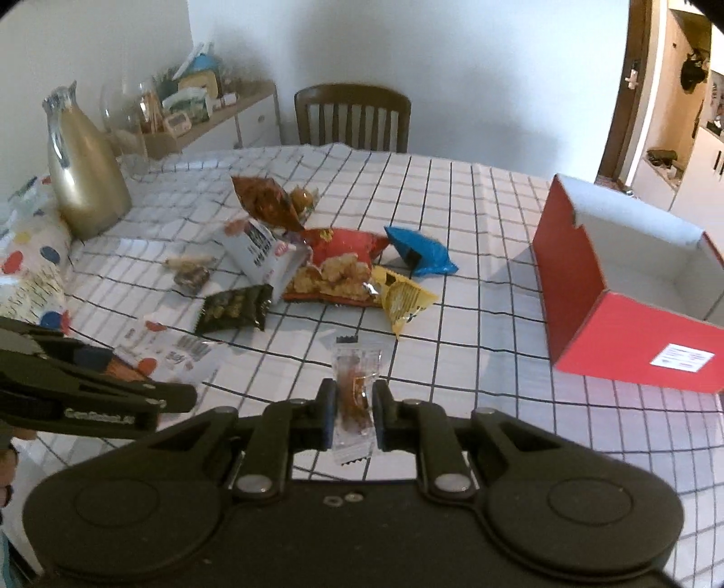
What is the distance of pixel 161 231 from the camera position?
0.45 m

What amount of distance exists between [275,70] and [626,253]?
126.7 centimetres

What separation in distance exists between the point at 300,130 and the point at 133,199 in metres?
0.81

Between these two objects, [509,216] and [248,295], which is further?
[509,216]

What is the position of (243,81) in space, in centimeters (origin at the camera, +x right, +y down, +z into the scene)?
(-42.8, -86.8, 101.3)

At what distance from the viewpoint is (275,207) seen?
37.9cm

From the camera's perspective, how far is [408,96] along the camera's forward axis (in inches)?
40.35

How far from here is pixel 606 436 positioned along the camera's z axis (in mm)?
227

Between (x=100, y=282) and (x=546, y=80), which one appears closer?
(x=100, y=282)

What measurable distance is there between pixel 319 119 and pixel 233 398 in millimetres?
1180

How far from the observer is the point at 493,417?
85mm

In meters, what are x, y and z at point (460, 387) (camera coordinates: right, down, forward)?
(0.090, 0.067, 0.276)

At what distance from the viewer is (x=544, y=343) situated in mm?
300

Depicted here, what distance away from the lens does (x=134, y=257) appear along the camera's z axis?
16.42 inches

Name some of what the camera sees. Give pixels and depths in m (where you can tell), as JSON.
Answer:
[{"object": "pale stick snack", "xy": [190, 261], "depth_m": 0.387}, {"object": "small clear-wrapped snack", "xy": [355, 398]}]

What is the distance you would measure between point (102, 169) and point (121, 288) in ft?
0.88

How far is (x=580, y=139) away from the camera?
37.08 inches

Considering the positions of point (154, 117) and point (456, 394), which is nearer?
point (456, 394)
